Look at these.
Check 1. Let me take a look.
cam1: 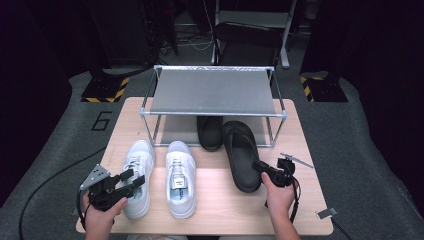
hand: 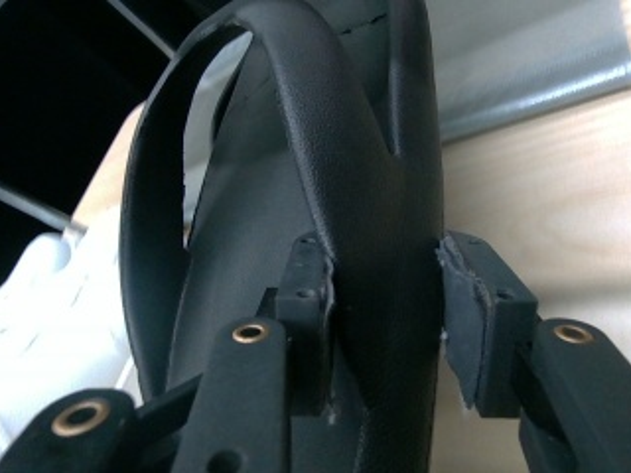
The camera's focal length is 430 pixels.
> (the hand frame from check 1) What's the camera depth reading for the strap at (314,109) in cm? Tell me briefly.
Somewhere near 8.4 cm.
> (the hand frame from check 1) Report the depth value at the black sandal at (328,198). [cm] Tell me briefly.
8.0 cm from the camera.
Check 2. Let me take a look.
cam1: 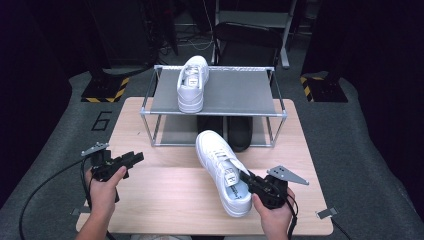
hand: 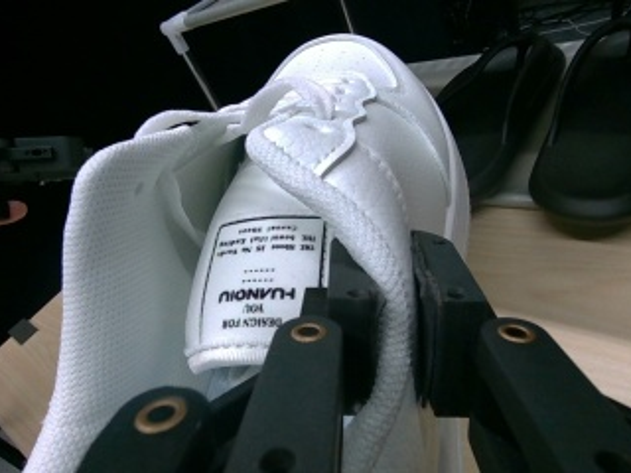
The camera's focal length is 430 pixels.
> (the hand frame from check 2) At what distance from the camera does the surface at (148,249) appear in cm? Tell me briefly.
About 11.3 cm.
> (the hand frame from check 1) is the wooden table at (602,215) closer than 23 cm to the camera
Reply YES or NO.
YES
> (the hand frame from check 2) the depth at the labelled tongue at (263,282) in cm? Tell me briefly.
10.0 cm, roughly.
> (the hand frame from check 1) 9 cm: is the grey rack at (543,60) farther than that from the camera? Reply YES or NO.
YES
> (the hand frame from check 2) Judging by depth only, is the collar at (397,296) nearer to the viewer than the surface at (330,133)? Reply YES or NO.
YES
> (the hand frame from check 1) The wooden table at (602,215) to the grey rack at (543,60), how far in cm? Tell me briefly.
~9.7 cm
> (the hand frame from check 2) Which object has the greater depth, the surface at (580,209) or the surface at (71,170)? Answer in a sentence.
The surface at (71,170) is further away.
